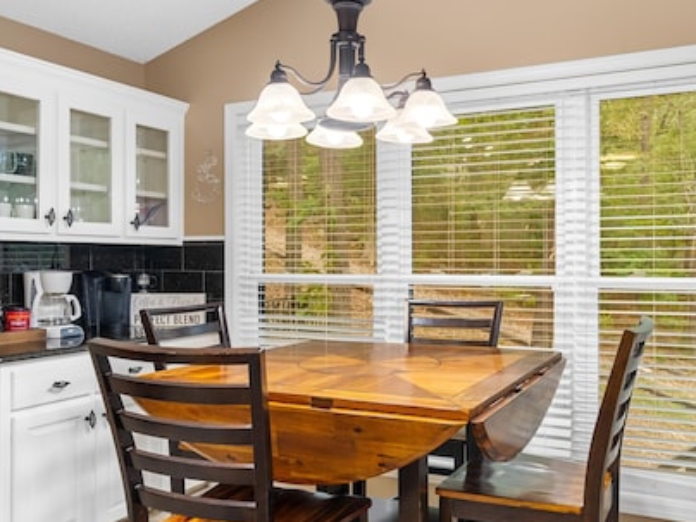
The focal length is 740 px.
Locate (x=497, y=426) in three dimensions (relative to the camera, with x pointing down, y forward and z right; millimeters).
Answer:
(404, 1785, 365)

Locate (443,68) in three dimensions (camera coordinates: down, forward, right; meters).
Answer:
(-0.86, 3.26, 0.43)

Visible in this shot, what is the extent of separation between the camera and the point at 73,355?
10.1 ft

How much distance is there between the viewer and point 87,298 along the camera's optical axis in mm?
3704

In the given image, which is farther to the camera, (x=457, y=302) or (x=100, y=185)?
(x=100, y=185)

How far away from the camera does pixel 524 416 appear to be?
2.06 meters

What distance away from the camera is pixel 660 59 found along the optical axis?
9.12 feet

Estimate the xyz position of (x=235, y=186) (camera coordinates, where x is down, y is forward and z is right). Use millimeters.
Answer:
(-384, 3869, -580)

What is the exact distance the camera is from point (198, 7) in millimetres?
3715

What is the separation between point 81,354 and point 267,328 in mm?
1016

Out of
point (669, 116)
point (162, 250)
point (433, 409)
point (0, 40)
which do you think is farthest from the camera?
point (162, 250)

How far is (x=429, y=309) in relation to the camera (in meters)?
3.39

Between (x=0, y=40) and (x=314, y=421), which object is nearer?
(x=314, y=421)

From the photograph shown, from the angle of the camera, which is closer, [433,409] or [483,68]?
[433,409]

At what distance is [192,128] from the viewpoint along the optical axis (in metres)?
3.99

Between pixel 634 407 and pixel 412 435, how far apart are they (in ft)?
5.18

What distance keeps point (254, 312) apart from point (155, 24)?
5.01 feet

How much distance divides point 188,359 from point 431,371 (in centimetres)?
85

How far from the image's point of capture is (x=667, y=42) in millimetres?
2777

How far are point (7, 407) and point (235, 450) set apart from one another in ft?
4.29

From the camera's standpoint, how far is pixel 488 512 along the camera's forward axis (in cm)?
194

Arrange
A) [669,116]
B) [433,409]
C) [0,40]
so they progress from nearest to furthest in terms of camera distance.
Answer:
[433,409]
[669,116]
[0,40]

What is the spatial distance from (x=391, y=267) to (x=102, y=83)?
1.57m
